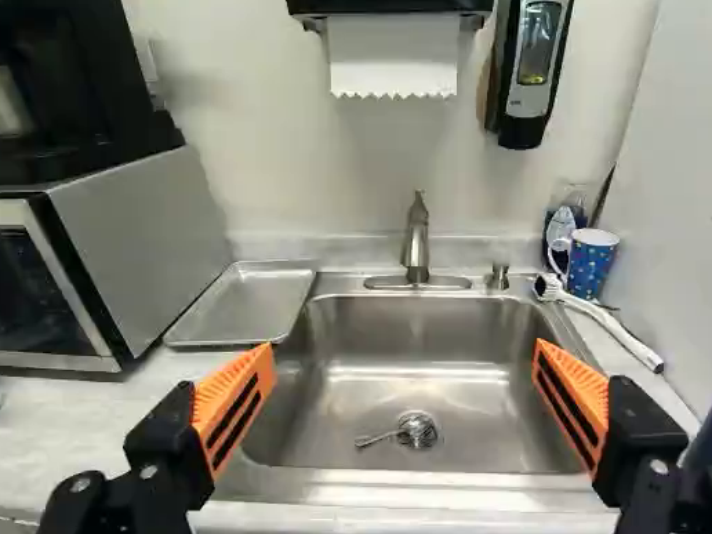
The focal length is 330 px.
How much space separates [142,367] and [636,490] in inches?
28.41

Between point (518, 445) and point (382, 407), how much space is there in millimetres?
293

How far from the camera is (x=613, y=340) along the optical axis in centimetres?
55.6

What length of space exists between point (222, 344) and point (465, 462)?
515 millimetres

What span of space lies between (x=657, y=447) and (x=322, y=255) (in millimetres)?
817

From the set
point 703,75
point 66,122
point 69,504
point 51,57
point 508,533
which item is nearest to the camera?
point 69,504

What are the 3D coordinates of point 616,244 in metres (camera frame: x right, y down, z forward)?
(0.517, -0.045, 0.594)

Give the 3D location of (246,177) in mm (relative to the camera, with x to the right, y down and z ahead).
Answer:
(-258, -214, 836)

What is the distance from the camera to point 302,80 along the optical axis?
28.18 inches

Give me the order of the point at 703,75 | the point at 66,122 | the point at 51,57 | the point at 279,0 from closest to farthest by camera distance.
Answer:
the point at 703,75 < the point at 51,57 < the point at 66,122 < the point at 279,0

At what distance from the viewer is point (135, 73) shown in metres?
0.63

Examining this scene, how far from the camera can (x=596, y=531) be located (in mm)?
322

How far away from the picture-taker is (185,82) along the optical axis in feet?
2.45

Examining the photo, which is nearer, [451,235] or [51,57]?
[51,57]

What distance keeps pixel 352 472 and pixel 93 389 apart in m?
0.47

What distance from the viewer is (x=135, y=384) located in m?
0.60

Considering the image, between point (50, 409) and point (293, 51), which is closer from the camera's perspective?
point (50, 409)

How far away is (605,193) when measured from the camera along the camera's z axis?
2.252 ft

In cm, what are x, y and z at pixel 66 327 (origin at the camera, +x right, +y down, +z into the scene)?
(-43.4, 9.3, 55.3)

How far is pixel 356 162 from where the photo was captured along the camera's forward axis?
0.78 m

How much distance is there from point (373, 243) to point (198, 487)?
0.75 metres

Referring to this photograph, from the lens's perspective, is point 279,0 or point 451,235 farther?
point 451,235

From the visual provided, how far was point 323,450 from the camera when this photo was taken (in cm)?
67.0
